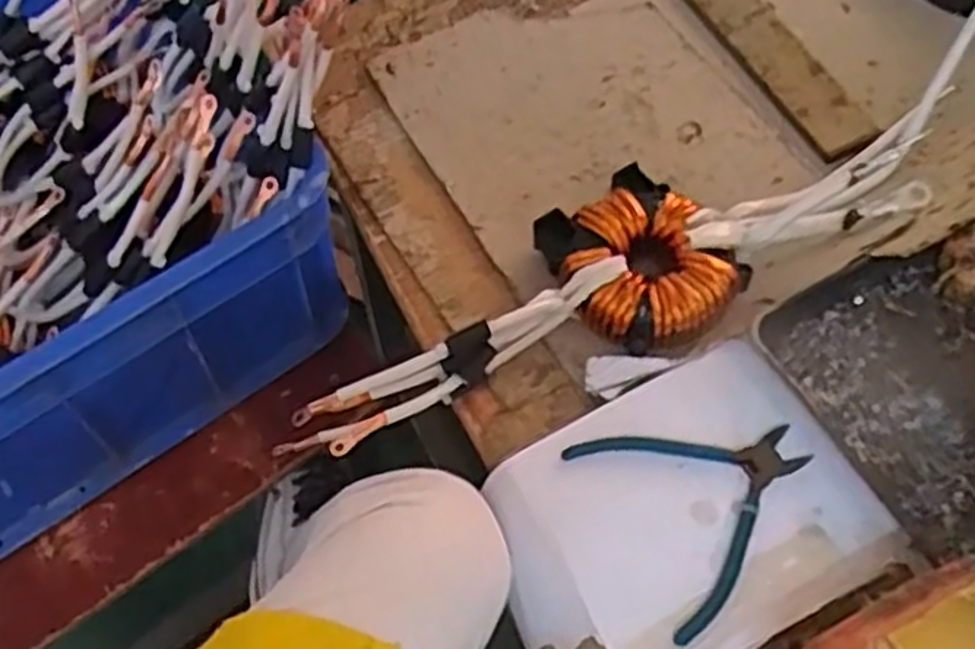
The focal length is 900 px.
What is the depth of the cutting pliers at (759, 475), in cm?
56.0
